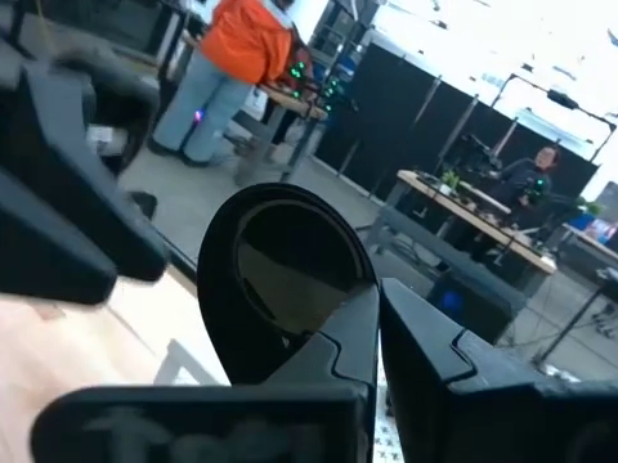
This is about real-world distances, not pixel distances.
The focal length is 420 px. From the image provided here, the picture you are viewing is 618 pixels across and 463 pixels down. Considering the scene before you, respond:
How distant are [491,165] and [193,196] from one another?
2.304 metres

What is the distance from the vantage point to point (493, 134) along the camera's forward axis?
4110mm

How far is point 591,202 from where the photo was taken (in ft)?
12.871

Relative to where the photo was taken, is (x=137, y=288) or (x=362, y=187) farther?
(x=362, y=187)

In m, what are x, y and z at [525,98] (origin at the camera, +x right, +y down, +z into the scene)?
(2.125, -1.307, 3.904)

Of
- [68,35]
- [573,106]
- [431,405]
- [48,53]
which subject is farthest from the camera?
[68,35]

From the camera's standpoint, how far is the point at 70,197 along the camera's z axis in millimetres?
133

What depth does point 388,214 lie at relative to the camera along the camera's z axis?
126.28 inches

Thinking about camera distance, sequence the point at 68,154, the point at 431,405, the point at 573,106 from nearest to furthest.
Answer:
the point at 431,405 → the point at 68,154 → the point at 573,106

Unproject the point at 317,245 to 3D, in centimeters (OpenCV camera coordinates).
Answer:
(0.3, 0.4, 12.3)

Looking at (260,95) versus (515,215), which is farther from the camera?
(260,95)

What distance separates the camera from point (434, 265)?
3.310 m

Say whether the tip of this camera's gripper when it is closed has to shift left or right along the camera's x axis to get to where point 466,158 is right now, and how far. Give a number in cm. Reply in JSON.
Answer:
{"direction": "right", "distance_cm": 128.6}

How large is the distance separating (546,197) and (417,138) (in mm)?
1689

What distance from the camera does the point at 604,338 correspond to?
396.6 cm

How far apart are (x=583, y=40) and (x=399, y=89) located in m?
1.807

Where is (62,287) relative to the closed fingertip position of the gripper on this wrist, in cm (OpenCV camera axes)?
(-8.1, -0.4, 0.1)

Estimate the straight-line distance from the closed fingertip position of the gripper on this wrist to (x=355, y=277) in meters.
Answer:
0.012

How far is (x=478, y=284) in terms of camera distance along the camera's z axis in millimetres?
2740

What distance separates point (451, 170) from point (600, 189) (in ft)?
6.287

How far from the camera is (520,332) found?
314.0cm

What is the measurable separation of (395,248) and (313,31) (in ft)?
8.892

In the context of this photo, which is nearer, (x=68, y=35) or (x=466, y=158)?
(x=466, y=158)

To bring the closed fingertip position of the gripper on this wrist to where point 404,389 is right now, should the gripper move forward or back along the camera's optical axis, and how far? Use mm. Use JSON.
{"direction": "back", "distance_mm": 29}

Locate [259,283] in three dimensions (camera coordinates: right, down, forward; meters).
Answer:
(-0.015, 0.016, 0.133)

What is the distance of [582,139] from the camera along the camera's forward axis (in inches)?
144.40

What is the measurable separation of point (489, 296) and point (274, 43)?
2.280 meters
